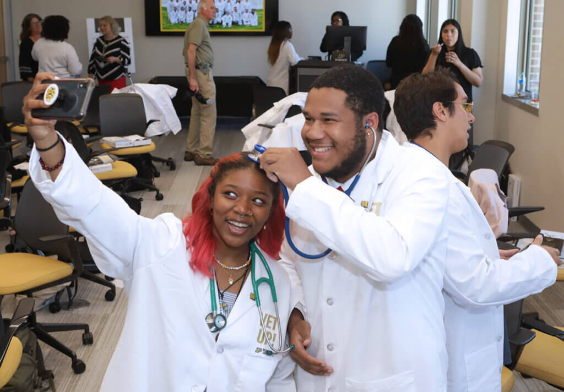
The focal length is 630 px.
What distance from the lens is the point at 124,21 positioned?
428 inches

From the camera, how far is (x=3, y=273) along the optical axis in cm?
329

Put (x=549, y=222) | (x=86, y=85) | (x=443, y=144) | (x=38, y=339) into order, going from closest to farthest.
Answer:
(x=86, y=85), (x=443, y=144), (x=38, y=339), (x=549, y=222)

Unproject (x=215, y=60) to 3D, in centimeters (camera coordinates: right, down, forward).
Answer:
(-119, -242, 1118)

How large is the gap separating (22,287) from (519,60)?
5436mm

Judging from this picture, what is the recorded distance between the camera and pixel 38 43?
312 inches

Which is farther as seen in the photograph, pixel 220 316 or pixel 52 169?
pixel 220 316

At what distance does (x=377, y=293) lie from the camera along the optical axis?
1.48m

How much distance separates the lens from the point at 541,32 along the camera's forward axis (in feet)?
18.6

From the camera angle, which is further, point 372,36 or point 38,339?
point 372,36

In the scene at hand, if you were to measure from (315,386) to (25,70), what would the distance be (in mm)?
8501

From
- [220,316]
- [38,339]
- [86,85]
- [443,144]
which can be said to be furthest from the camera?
[38,339]

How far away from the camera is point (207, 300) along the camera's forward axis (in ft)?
5.07

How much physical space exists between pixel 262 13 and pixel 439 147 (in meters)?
9.51

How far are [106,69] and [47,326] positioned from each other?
5738 millimetres

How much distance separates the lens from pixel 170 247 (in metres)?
1.54

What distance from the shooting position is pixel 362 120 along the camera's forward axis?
1.49 meters

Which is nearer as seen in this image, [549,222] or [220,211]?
[220,211]

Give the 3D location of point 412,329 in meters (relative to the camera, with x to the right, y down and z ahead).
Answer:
(0.30, 0.31, 1.45)

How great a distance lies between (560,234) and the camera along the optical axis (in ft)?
7.88

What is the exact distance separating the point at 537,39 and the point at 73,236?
4886 mm

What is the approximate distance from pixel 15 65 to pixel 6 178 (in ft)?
24.1

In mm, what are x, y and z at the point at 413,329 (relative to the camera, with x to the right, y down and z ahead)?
(305, 310, 1451)
